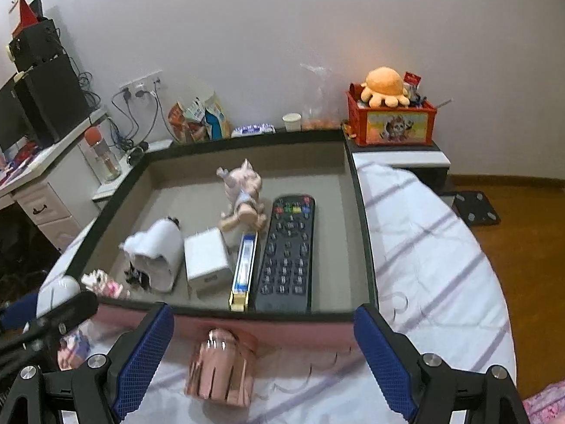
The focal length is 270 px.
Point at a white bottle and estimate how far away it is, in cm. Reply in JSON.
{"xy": [157, 254], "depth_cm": 21.9}
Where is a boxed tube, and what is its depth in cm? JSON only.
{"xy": [245, 269], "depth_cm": 22.5}
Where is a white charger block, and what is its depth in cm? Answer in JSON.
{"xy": [207, 262], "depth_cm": 23.4}
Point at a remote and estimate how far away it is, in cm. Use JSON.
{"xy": [287, 252], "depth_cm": 23.3}
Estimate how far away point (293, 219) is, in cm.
26.1
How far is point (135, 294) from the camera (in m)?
0.25
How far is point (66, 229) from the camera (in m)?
0.94
